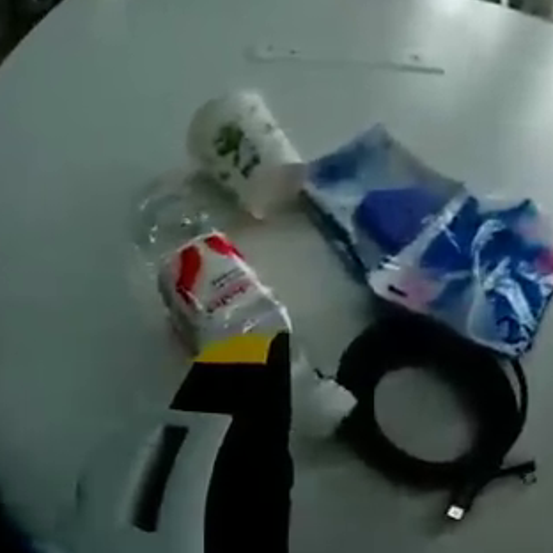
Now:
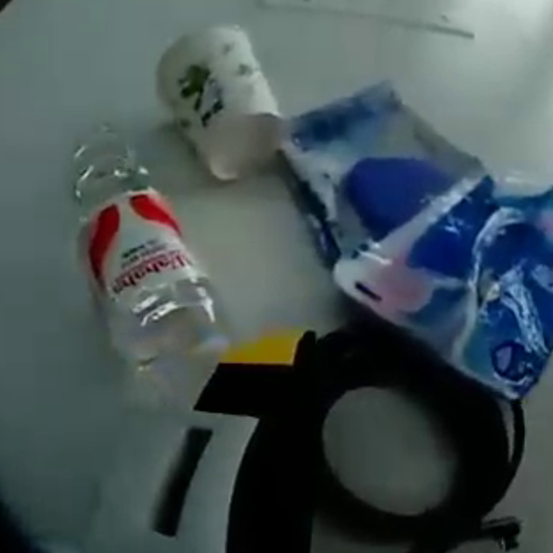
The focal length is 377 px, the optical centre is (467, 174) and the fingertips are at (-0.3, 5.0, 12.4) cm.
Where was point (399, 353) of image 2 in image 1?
[427, 332]
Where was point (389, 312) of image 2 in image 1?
[414, 304]
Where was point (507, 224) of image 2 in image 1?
[493, 231]
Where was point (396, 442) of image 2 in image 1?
[431, 401]
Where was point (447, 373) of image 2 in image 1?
[465, 342]
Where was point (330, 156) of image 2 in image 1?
[343, 192]
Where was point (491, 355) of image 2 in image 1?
[495, 327]
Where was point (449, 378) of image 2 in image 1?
[466, 346]
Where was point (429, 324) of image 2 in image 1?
[446, 308]
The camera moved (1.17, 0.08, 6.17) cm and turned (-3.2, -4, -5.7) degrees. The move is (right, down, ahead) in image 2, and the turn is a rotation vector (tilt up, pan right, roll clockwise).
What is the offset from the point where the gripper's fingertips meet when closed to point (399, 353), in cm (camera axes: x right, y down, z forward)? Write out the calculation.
Match in image 1: (427, 332)
Lens distortion: large, but it has little effect on this depth
Corrected for the turn = (427, 332) rotated by (3.2, 4, 5.7) degrees = (440, 304)
Disparity in y = 304 − 353 = -49 px
Pixels from centre = 304 − 174 = 130 px
Depth = (focal length × move down − pixels from centre × move ahead) / disparity = (377 × 0.08 − 130 × 6.17) / (-49) = (30.16 − 802.1) / (-49) = -771.94 / (-49) = 15.8 cm
Right of the camera ≈ -3.1 cm
Down from the camera ≈ 8.3 cm
Offset = (right, down, depth) − fingertips = (-3.1, 8.3, 15.8) − (-0.3, 5.0, 12.4) = (-2.8, 3.3, 3.4) cm
Between the fingers? no
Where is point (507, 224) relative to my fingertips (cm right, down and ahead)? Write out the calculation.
Match in image 1: (493, 231)
Lens distortion: small
Corrected for the turn = (493, 231) rotated by (3.2, 4, 5.7) degrees = (515, 214)
Disparity in y = 214 − 224 = -10 px
Pixels from centre = 214 − 174 = 40 px
Depth = (focal length × move down − pixels from centre × move ahead) / disparity = (377 × 0.08 − 40 × 6.17) / (-10) = (30.16 − 246.8) / (-10) = -216.64 / (-10) = 21.7 cm
Right of the camera = (x − centre x) × depth / focal length = (507 − 467) × 21.7 / 377 = 2.3 cm
Down from the camera = (y − centre y) × depth / focal length = (224 − 174) × 21.7 / 377 = 2.9 cm
Offset = (right, down, depth) − fingertips = (2.3, 2.9, 21.7) − (-0.3, 5.0, 12.4) = (2.6, -2.1, 9.3) cm
Between the fingers? no
